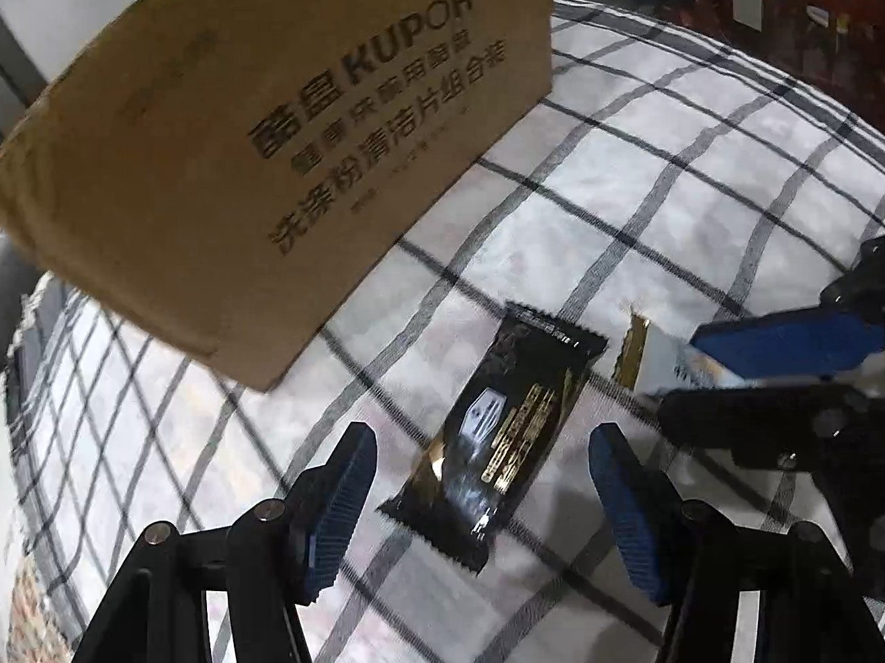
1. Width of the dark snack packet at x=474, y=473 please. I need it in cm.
3.6cm
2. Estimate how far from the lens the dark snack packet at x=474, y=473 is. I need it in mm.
132mm
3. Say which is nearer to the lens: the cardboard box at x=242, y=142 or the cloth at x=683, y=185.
The cardboard box
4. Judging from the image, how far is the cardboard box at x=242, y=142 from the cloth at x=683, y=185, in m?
0.187m
